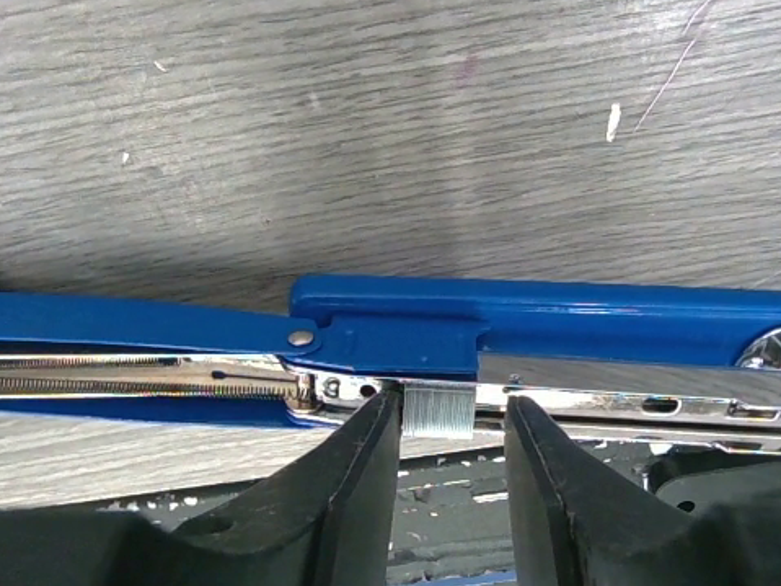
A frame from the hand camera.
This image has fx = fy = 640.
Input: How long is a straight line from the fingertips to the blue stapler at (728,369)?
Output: That's about 7.2 centimeters.
